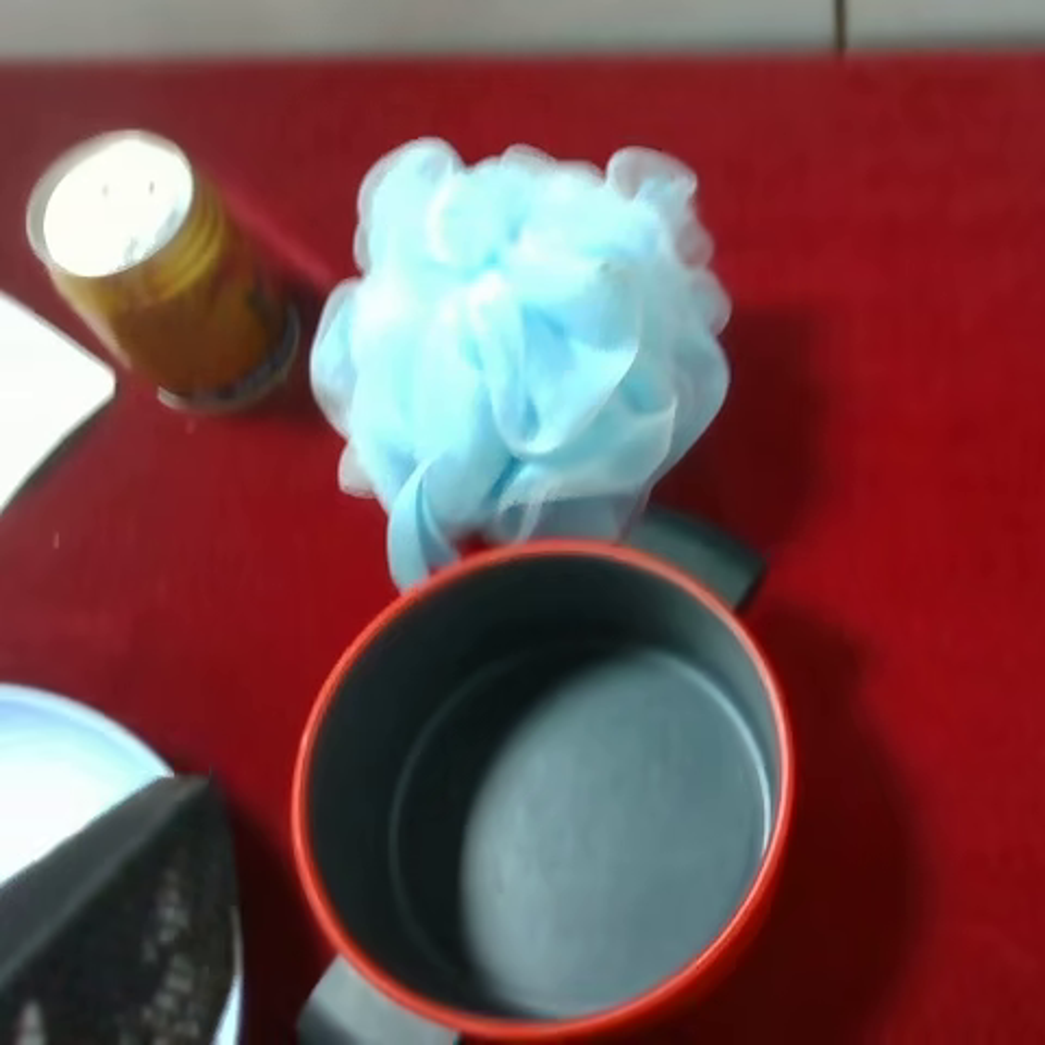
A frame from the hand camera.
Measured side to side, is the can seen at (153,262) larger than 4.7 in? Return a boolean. False
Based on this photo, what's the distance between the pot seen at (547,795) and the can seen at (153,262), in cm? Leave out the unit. 22.5
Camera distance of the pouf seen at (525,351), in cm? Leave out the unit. 40.3
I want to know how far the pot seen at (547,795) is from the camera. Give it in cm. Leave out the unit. 44.1
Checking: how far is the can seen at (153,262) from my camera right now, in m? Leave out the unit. 0.451
